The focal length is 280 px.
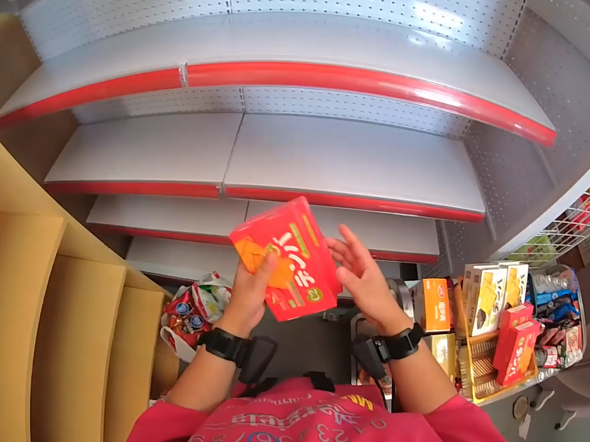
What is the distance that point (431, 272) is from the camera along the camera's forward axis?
3.819 ft

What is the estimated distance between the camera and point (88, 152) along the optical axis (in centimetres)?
76.0

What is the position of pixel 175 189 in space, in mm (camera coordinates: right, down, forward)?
(-304, -84, 669)

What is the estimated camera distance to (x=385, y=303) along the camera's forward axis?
0.33m

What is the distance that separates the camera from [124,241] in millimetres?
1233

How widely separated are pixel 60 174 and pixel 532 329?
1413 mm

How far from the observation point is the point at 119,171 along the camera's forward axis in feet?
2.29

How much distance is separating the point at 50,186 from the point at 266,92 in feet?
2.58

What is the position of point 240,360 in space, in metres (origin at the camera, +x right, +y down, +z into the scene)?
(-0.072, 0.189, 0.341)

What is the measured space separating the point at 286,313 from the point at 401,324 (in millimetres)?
158

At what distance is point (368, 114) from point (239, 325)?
2.223 feet

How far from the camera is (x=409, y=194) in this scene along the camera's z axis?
0.65 meters

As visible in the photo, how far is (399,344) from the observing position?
0.33 metres

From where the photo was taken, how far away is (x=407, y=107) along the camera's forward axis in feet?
2.36

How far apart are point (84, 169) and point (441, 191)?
42.04 inches

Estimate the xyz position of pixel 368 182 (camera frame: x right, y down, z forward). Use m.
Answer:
(0.177, -0.093, 0.663)

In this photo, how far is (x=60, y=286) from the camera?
0.55 metres

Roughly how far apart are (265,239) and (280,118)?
0.57m
